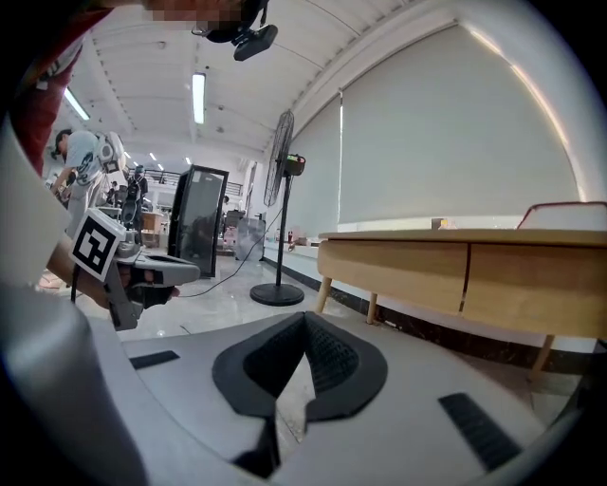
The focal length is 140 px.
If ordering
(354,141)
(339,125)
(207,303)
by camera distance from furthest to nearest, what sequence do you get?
(339,125), (354,141), (207,303)

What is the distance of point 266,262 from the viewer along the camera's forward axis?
8.720 feet

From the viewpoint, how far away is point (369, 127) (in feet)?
3.541

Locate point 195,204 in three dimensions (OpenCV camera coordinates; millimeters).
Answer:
(-1026, -348, 1137)

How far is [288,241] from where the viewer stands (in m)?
2.017

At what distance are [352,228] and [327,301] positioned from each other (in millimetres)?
646

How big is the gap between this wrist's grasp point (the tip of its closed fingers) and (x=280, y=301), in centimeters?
83.5

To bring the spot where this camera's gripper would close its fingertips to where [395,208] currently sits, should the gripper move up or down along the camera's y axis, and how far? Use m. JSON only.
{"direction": "up", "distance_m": 0.283}

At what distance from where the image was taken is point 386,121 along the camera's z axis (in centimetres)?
92.4

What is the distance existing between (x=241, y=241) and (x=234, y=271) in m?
1.043

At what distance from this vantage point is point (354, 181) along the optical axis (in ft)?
4.021

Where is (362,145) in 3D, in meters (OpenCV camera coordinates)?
(0.543, -0.903, 1.151)

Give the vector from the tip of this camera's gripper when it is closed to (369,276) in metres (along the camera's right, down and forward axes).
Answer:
(0.153, 0.027, 0.199)

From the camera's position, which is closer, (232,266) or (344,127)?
(344,127)

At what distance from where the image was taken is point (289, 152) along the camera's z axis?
8.710 feet

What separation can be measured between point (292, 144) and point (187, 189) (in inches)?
89.61

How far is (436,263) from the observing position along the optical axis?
0.189 metres

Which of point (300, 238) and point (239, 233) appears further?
point (239, 233)

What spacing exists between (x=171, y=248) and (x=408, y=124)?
2510mm

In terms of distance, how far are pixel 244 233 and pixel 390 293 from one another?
8.746 ft

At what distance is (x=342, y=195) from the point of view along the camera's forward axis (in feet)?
4.389

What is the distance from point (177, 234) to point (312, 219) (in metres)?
1.436

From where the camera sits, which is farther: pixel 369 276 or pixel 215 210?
pixel 215 210

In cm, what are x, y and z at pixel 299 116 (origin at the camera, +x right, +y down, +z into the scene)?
(-10.5, -224.9, 209.2)

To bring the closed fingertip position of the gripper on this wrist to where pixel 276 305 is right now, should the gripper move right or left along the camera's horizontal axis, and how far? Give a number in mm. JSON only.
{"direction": "left", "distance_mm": 172}

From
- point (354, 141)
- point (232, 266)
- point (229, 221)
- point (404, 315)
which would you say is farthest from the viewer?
point (229, 221)

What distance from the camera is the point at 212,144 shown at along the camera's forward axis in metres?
2.885
